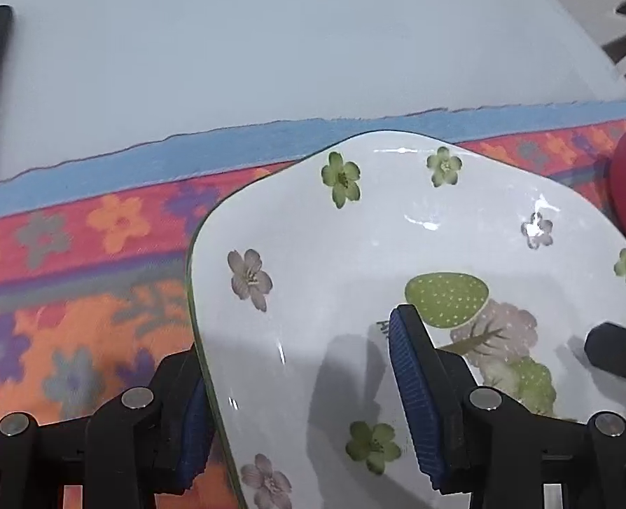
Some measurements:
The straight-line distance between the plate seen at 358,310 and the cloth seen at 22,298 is 13.9 cm.
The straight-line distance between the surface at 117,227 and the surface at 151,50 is 13.3 cm.
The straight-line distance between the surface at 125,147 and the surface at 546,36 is 44.8 cm.
